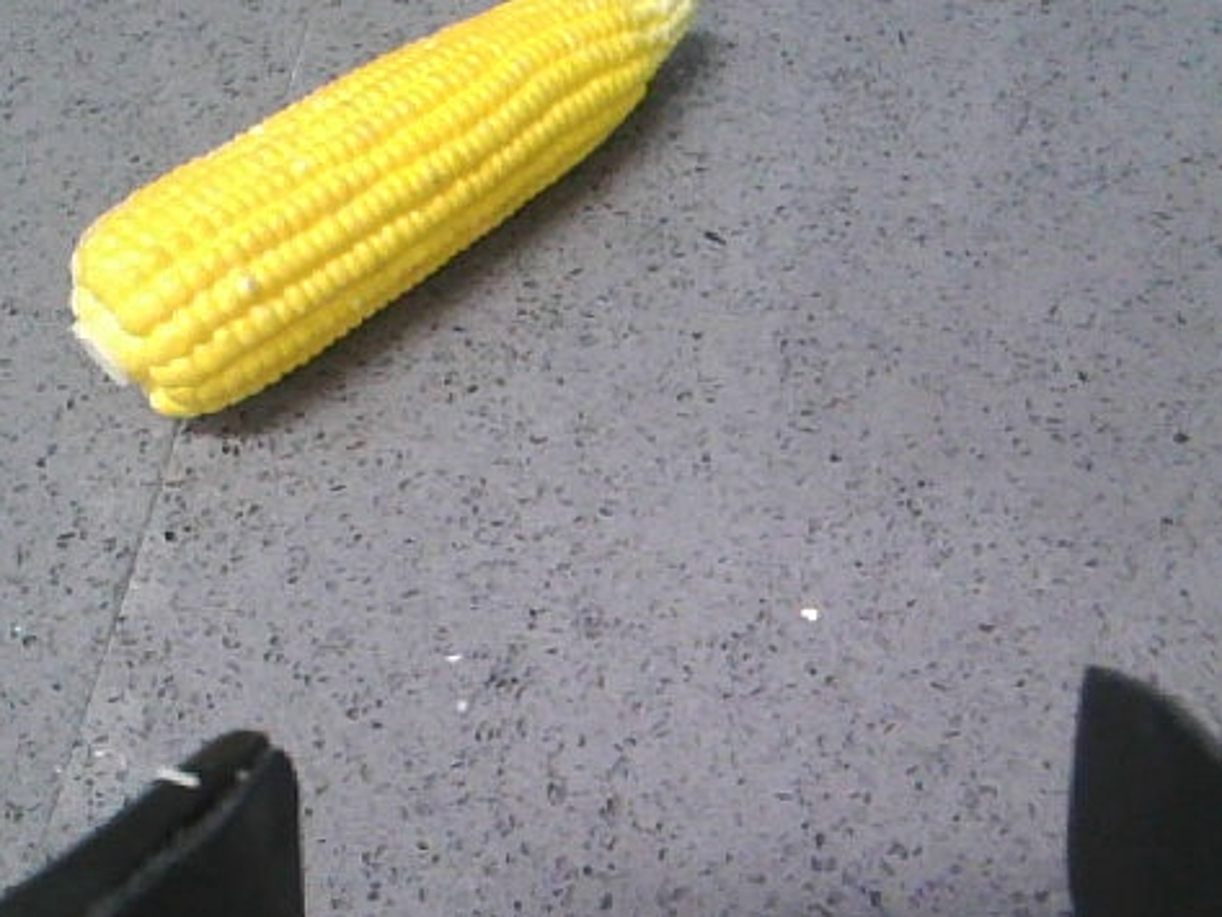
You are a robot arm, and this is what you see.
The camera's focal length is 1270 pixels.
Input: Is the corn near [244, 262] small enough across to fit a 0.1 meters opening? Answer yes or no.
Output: Yes.
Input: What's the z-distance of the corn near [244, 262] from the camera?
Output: 27.2 centimeters.
